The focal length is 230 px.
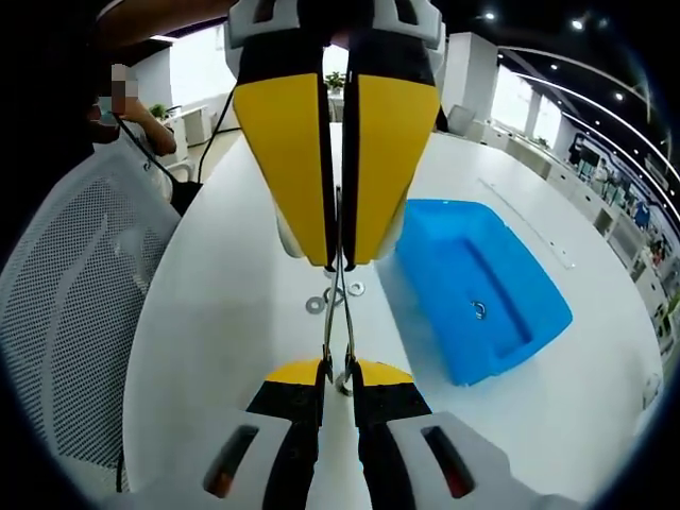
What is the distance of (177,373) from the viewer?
0.12 meters

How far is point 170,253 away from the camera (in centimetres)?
20.4

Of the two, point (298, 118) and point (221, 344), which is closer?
point (298, 118)

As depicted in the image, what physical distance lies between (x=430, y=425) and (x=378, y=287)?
0.14 meters

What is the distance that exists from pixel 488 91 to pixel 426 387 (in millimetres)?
4714

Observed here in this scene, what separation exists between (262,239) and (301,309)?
0.319 feet

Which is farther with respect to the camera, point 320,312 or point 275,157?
point 320,312

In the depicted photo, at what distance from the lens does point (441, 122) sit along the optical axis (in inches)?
71.10

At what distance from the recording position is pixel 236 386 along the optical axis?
0.12m

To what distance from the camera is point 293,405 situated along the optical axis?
0.07 metres

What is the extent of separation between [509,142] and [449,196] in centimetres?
295.2

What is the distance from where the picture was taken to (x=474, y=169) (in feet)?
1.54

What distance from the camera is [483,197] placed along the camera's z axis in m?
0.36

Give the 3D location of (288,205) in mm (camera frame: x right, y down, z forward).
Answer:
(-12, -12, 47)

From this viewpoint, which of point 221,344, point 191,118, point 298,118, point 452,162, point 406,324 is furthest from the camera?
point 191,118

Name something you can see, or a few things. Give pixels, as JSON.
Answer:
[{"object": "thin metal tweezers", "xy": [349, 321]}]

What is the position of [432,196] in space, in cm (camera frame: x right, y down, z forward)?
(14.3, -10.1, 32.7)

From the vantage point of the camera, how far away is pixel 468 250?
0.764 feet
